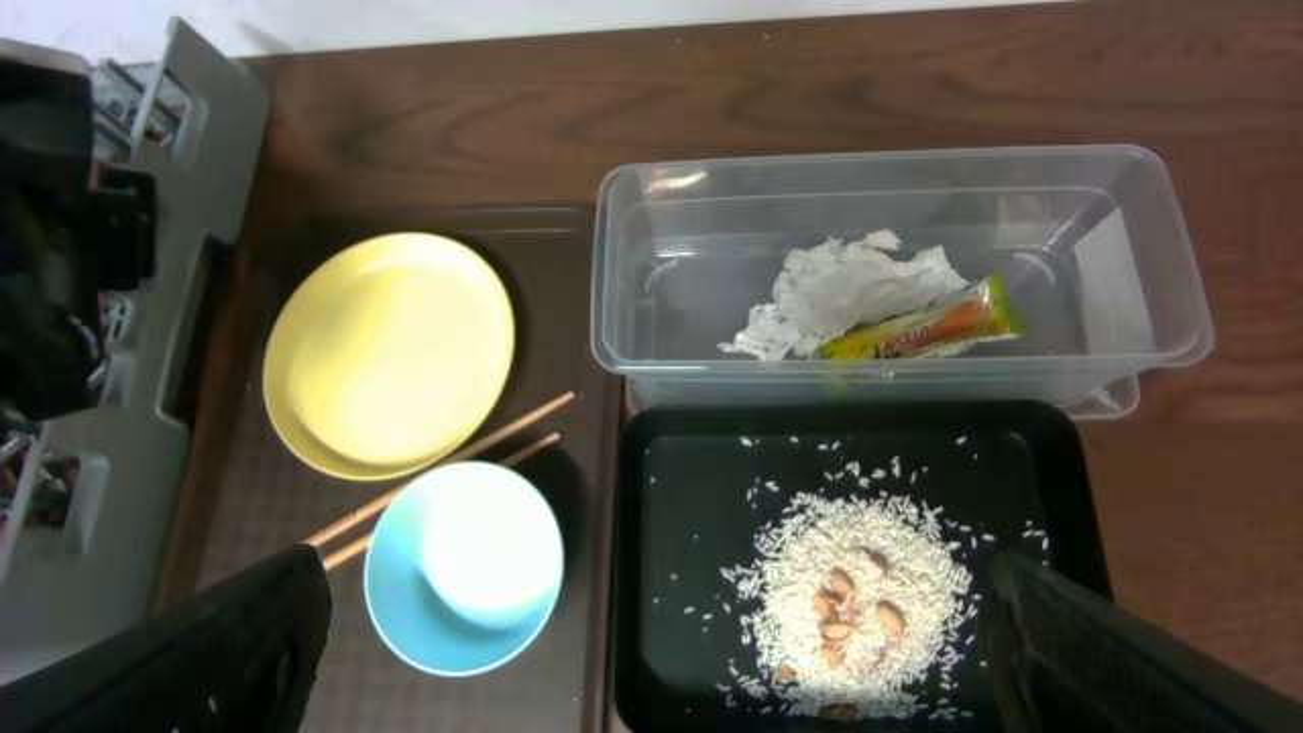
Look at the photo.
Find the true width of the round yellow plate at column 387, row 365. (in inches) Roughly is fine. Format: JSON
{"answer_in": 7}
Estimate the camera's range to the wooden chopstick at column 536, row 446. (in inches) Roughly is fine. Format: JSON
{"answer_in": 18}
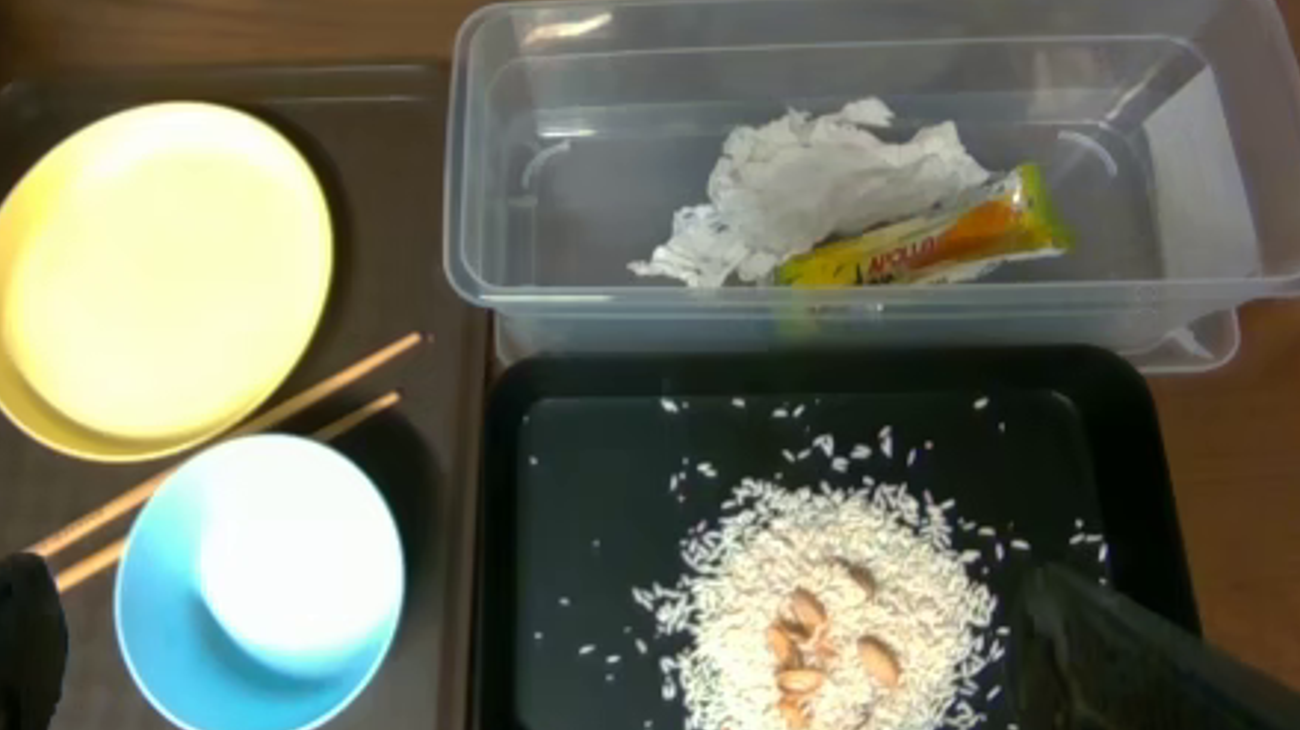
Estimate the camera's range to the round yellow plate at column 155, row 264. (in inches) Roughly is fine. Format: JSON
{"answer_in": 19}
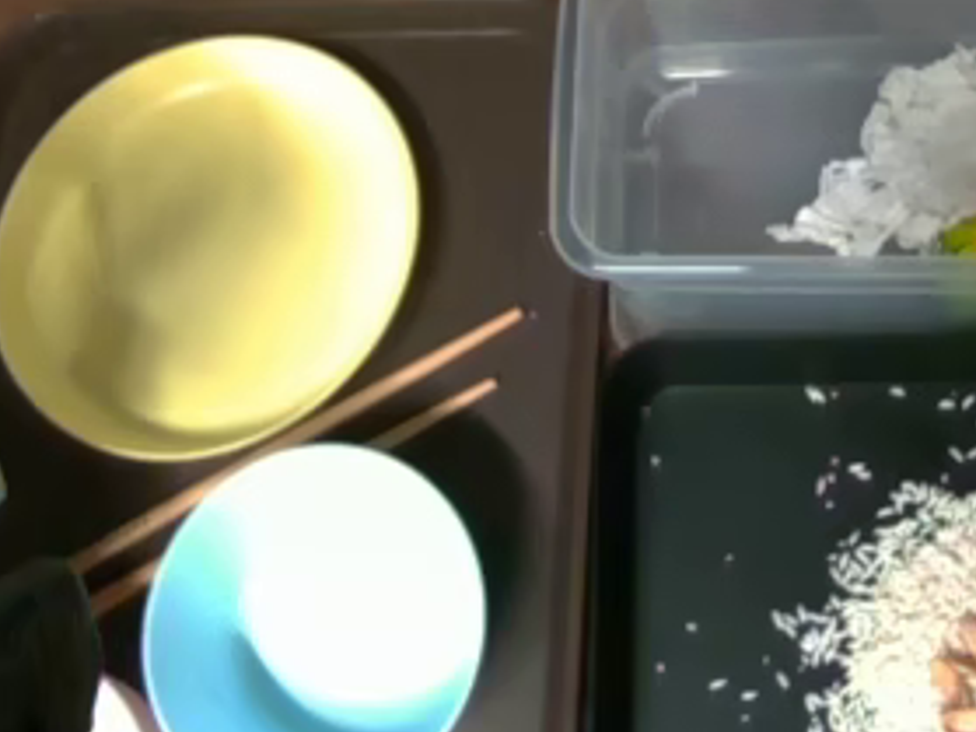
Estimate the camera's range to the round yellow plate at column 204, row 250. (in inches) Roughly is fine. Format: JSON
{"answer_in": 19}
